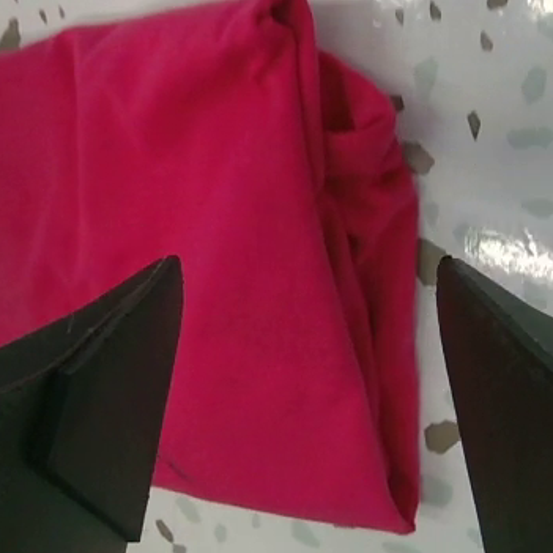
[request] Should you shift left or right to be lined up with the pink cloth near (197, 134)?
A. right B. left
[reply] B
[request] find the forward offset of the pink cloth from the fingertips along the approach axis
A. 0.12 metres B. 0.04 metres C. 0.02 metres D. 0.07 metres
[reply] D
